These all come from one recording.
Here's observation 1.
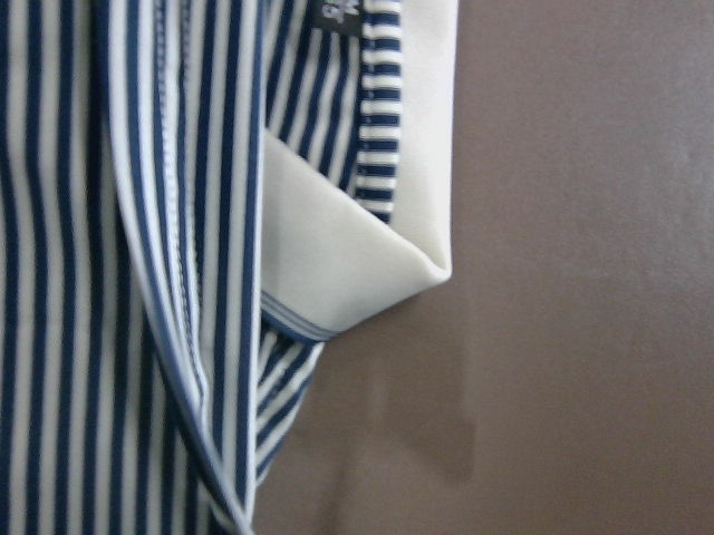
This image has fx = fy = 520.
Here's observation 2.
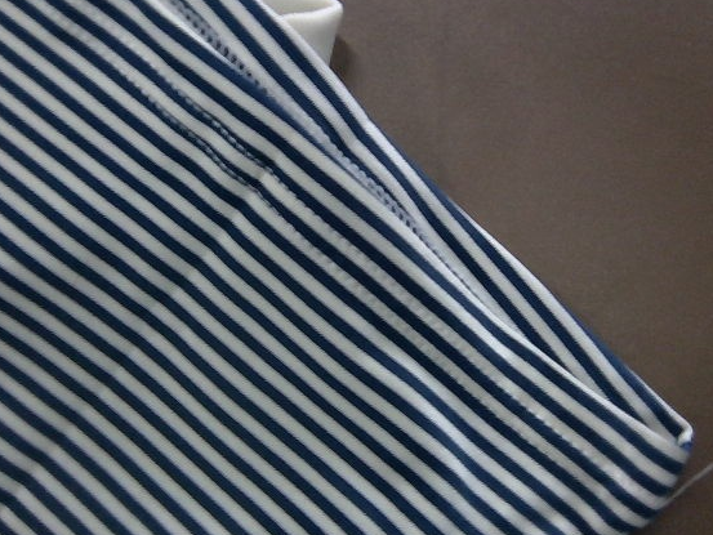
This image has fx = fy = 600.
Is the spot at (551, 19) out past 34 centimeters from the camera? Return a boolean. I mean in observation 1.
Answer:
False
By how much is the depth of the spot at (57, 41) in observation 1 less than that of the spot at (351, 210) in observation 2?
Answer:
3.6 centimeters
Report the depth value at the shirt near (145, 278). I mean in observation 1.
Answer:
11.6 centimeters
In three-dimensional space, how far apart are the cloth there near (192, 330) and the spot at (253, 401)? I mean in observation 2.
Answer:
2.4 centimeters
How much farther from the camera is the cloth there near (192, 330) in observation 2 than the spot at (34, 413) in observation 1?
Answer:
3.0 centimeters
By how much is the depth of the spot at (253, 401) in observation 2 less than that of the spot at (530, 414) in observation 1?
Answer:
2.6 centimeters
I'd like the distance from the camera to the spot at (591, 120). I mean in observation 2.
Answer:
16.0 centimeters
